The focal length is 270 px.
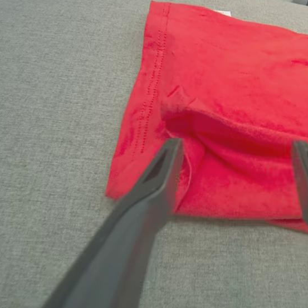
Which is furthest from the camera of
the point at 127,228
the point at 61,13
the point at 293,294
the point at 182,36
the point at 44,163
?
the point at 61,13

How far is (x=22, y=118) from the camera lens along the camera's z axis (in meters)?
0.207

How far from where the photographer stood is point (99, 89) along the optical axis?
219mm

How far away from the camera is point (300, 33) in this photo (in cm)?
25.9

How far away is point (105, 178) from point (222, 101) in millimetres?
100

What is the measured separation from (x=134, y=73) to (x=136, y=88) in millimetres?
21

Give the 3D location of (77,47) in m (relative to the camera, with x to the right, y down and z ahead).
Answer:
(-0.063, -0.090, 0.246)

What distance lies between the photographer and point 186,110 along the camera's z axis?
156 millimetres

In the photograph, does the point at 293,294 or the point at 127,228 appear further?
the point at 293,294

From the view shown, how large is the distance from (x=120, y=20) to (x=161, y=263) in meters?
0.224

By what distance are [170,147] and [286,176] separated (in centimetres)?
9.7

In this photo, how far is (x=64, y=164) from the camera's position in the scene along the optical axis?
0.615ft

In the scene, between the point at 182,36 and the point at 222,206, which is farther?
the point at 182,36

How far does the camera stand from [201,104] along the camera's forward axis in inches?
6.05

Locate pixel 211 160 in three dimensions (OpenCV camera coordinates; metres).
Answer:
(0.037, 0.004, 0.176)

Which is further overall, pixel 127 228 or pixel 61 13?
pixel 61 13

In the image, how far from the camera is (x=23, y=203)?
0.177 metres

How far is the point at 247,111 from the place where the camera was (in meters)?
0.198

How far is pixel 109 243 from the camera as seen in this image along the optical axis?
72mm

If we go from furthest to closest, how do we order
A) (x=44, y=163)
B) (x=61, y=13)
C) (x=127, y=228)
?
(x=61, y=13)
(x=44, y=163)
(x=127, y=228)

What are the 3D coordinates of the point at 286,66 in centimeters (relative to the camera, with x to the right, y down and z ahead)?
(11.9, -8.1, 22.5)

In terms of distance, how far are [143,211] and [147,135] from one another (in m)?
0.116

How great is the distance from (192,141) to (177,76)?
0.064 m
